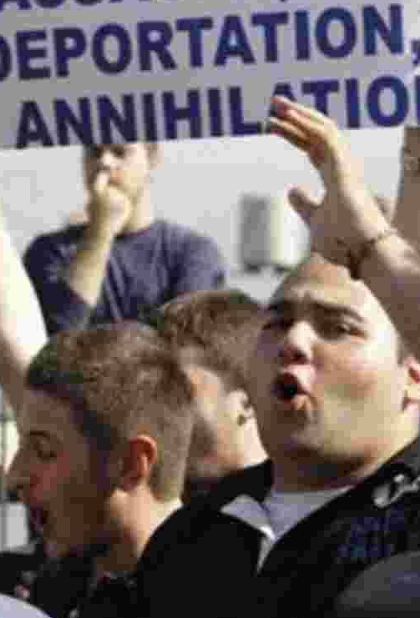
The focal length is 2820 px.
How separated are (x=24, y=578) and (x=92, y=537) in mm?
760

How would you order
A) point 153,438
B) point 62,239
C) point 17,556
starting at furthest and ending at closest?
point 62,239 → point 17,556 → point 153,438

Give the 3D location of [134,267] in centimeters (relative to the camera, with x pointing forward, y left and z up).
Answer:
(830, 22, 12)

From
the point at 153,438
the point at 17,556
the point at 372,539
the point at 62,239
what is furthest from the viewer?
the point at 62,239

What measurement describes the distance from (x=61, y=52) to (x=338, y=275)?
1.28 meters

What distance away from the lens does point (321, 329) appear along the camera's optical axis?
4739 mm

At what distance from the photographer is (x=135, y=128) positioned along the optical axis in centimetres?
584

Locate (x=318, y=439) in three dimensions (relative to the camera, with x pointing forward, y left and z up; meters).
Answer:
(4.61, -0.18, -0.21)

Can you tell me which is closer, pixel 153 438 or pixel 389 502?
pixel 389 502

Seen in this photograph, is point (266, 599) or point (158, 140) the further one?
point (158, 140)

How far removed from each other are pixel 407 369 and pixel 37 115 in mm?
1421

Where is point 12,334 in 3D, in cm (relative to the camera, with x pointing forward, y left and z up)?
(622, 44, -6)

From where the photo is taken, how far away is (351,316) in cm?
473

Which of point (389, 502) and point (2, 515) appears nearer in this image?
point (389, 502)

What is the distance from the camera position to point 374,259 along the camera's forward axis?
4.23 m

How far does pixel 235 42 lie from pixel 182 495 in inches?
36.3

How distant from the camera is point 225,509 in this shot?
4.66 meters

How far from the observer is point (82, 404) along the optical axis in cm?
528

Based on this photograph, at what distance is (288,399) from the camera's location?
4.65 meters

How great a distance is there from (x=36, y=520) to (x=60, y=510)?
18 centimetres

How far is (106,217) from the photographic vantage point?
7.94m

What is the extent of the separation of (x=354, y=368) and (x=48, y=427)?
32.4 inches

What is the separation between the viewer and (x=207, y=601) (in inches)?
179
